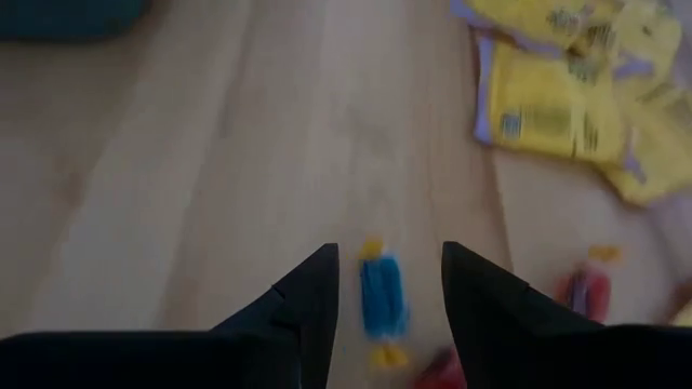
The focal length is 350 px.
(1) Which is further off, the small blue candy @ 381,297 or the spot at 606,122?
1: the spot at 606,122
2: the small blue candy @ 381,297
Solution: 1
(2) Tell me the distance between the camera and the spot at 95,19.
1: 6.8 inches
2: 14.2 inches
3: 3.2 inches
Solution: 1
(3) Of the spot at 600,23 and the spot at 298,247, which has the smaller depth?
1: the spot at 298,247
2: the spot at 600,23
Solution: 1
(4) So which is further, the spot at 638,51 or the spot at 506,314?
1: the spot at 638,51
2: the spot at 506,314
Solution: 1
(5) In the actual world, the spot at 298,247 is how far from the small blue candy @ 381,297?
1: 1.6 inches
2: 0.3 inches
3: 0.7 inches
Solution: 1
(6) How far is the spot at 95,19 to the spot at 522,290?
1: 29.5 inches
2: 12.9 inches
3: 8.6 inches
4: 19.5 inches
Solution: 3
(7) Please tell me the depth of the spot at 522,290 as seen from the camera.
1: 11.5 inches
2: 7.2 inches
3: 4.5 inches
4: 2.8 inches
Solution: 4
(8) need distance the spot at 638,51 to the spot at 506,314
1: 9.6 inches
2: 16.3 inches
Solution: 1
